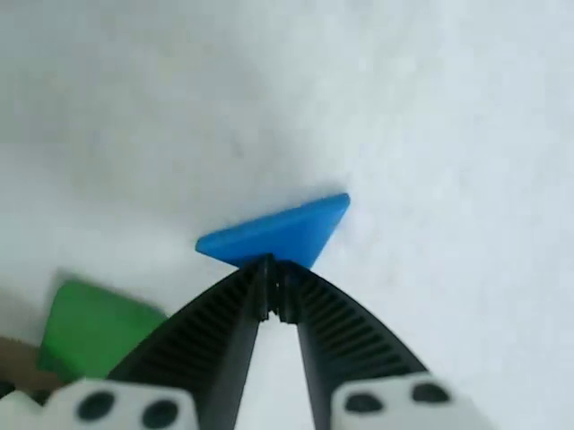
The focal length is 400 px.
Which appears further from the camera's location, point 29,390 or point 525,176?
point 29,390

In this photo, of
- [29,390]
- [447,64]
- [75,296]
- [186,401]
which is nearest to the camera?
[186,401]

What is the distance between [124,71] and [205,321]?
66mm

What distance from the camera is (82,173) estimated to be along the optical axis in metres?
0.114

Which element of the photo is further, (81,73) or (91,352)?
(91,352)

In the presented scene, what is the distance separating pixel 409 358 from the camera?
0.086m

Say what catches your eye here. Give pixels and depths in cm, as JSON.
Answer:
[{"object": "light blue triangle", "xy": [280, 232], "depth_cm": 11.7}]

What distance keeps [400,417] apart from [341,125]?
0.070 metres

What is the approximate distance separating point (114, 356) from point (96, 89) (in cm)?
8.7

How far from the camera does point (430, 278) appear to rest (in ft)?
0.411

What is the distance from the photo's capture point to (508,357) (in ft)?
0.451

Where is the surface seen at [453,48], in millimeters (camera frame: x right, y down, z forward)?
(38, -41, 99)

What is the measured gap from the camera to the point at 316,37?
98mm

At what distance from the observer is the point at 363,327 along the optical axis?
0.096m

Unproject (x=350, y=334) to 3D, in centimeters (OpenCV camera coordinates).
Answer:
(1.3, 2.8, 9.4)

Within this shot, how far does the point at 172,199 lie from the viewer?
0.383ft

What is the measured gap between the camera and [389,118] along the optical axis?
10.6cm
